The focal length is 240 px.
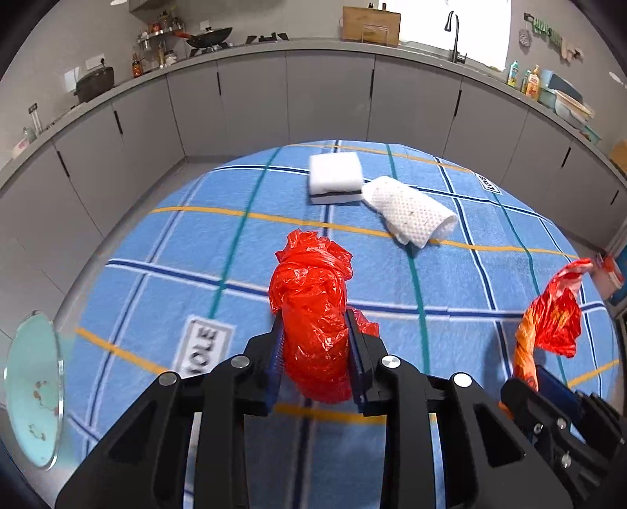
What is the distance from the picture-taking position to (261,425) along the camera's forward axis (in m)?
0.12

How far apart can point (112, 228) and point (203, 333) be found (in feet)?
4.49

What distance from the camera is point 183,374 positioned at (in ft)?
0.44

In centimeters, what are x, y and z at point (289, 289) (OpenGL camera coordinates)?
(-1.2, -1.5, -11.6)

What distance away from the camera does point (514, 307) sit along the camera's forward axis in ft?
0.54

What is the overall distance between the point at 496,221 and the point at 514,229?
0.03 m

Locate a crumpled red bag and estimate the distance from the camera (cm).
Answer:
(313, 309), 10.4 cm

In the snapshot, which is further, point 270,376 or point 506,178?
point 506,178

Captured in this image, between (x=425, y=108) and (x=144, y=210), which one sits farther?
(x=144, y=210)

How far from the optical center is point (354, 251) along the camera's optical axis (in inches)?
8.19

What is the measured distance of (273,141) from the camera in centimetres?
128.8

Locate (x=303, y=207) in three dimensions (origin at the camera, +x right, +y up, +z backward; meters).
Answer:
(-0.011, 0.050, -0.239)

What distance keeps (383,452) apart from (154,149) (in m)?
1.69

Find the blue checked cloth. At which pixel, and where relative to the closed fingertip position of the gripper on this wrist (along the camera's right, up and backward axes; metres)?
(156, 250), offset (-0.149, 0.042, -0.065)

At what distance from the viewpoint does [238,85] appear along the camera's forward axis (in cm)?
103.1

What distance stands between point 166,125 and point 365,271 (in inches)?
65.14

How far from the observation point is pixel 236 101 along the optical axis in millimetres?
1112

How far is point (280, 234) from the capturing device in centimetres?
21.6

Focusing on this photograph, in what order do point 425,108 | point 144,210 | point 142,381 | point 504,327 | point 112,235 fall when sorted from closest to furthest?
1. point 142,381
2. point 504,327
3. point 425,108
4. point 112,235
5. point 144,210
